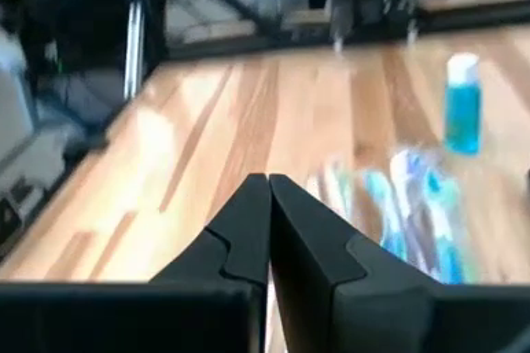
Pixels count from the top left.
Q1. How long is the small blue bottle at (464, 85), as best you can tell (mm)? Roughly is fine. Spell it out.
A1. Ninety-four millimetres

